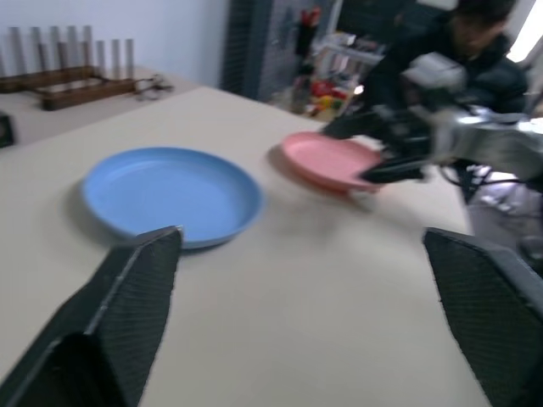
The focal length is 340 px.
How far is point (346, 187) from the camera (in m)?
0.47
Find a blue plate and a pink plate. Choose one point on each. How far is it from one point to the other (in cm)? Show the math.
Blue plate: at (170, 191), depth ~ 38.7 cm
Pink plate: at (327, 162), depth ~ 55.7 cm
Difference across the image ~ 21.5 cm
Depth difference = 55.7 - 38.7 = 17.0 cm
Straight-line distance = sqrt(difference across the image**2 + depth difference**2) = sqrt(21.5**2 + 17.0**2) = 27.4 cm
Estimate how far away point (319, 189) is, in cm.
47.9
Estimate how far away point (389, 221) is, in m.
0.45
